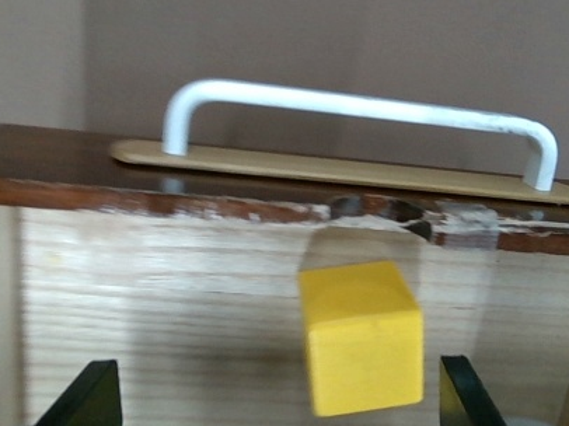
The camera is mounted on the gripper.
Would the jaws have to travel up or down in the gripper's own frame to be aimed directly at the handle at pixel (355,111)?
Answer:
Up.
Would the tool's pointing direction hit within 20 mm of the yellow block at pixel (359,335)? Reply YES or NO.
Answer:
NO.
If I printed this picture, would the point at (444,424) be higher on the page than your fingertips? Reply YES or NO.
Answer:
NO.
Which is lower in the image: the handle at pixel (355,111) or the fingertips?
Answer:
The fingertips.
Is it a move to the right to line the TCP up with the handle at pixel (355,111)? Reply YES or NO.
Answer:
YES.
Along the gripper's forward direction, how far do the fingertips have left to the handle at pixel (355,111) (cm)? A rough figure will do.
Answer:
6 cm.
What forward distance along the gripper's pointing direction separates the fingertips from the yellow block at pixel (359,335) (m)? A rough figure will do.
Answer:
0.06 m.
